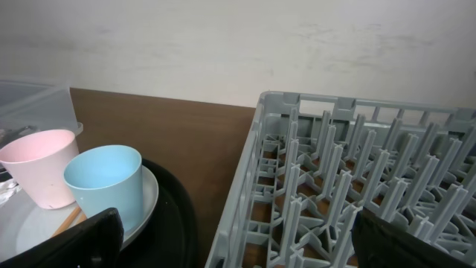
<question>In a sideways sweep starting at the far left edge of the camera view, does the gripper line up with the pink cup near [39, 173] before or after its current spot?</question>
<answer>before</answer>
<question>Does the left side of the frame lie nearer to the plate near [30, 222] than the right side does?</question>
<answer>yes</answer>
